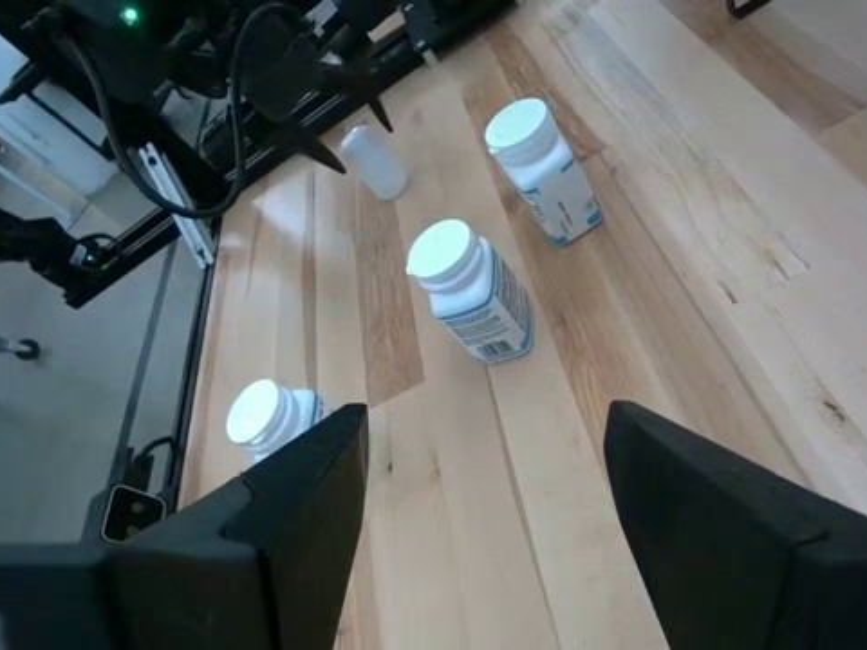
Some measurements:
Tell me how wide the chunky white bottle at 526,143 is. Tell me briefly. I'd put it at 3.8 centimeters.
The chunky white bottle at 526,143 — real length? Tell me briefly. Estimated 9.3 centimeters.
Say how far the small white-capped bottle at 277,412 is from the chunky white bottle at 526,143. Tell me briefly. I'd say 20.6 centimeters.
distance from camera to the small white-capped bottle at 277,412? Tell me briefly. About 32.5 centimeters.
